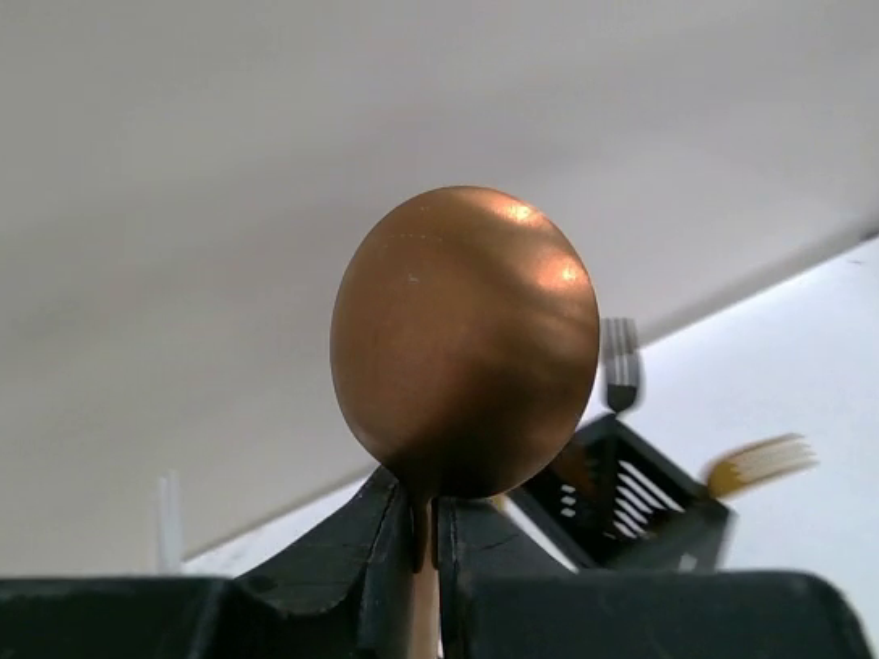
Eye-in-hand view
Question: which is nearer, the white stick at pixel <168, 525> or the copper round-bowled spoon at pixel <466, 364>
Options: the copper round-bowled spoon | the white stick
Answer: the copper round-bowled spoon

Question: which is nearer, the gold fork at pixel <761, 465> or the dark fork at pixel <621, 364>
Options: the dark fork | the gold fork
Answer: the gold fork

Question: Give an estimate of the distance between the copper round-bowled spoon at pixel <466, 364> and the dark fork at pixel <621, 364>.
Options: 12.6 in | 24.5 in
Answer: 12.6 in

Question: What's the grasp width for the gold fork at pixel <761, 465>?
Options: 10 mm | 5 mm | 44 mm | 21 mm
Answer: 21 mm

